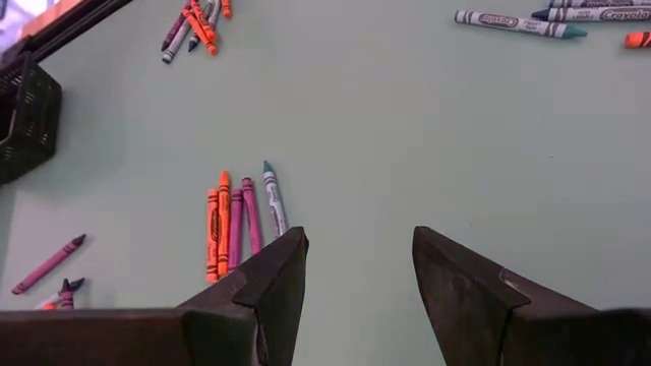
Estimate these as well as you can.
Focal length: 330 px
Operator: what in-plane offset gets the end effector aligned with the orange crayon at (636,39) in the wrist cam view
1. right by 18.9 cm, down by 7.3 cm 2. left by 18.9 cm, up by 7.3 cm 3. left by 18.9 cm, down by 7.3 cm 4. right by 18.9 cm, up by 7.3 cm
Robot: 4. right by 18.9 cm, up by 7.3 cm
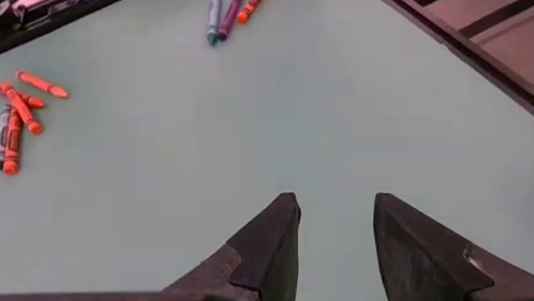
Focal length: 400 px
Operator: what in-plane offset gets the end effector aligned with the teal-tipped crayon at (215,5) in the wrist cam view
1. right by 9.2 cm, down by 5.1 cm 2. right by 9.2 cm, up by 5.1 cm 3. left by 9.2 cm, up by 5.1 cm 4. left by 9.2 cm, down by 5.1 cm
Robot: 3. left by 9.2 cm, up by 5.1 cm
